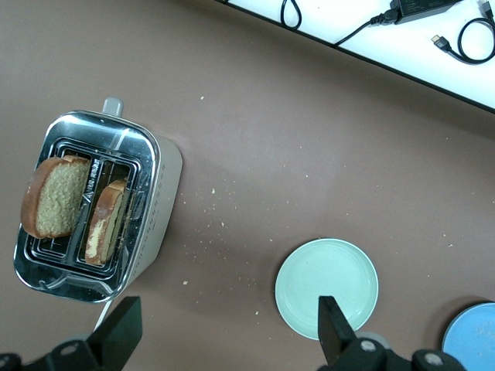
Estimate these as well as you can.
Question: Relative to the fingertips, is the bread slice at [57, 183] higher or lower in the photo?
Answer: In the photo, the bread slice at [57, 183] appears higher than the fingertips.

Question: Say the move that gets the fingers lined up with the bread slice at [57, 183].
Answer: For a straight-on approach to the bread slice at [57, 183], shift the end effector 22.4 centimeters left and 5.1 centimeters up.

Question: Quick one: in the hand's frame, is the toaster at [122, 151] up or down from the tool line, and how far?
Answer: In the gripper frame, the vertical correction needed to align with the toaster at [122, 151] is 9.1 centimeters up.

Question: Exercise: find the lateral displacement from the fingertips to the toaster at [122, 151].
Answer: The horizontal offset in the image from the tool tip to the toaster is 15.4 centimeters left.

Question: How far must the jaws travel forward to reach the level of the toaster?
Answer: Ignoring sideways offset, the toaster is ahead of the fingertips along the gripper's pointing direction by 22.8 centimeters.

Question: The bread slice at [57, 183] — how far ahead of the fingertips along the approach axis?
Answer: Along where the gripper points, the separation between its tips and the bread slice at [57, 183] is 20.2 centimeters.

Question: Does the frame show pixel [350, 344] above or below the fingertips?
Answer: Pixel [350, 344] appears below the fingertips in the frame.

